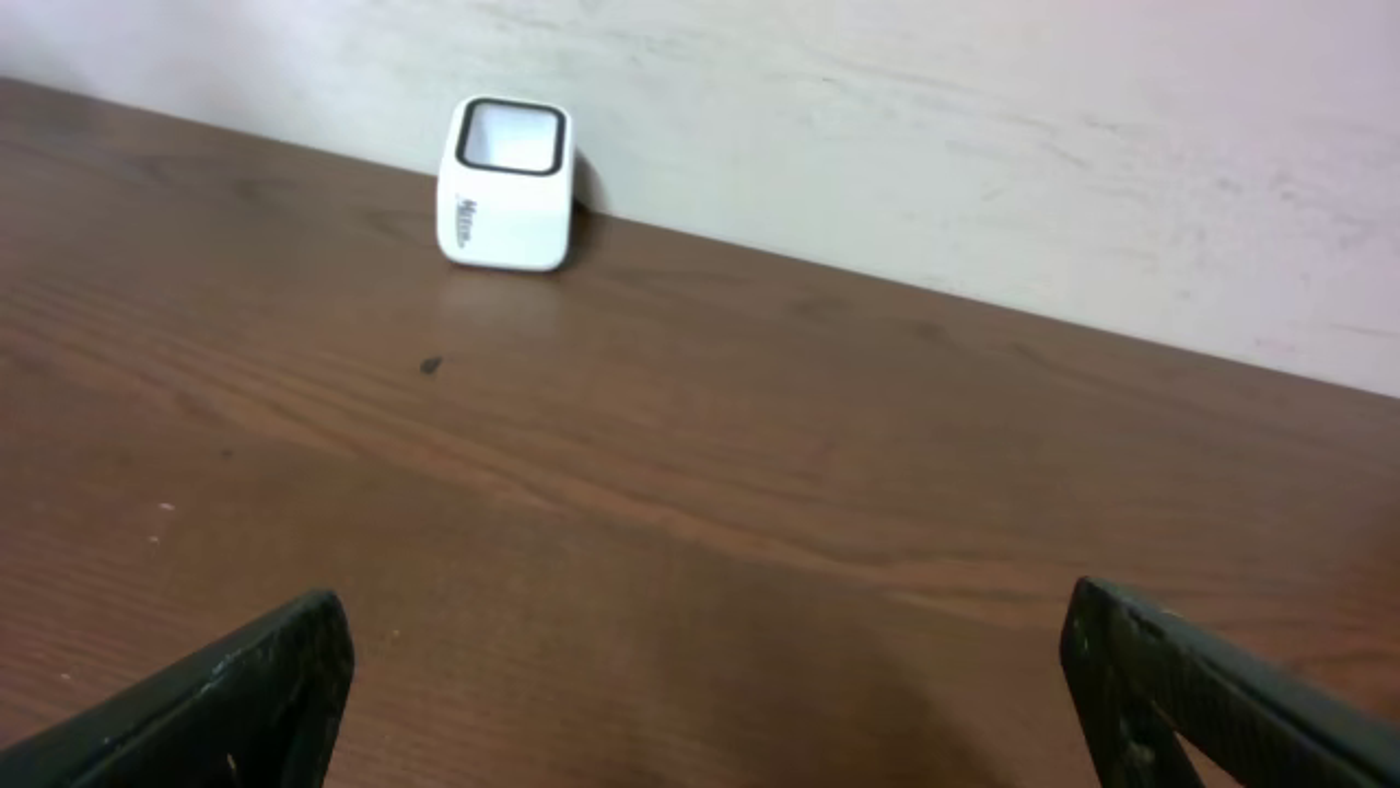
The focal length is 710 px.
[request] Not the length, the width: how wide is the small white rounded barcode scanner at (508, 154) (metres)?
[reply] 0.086
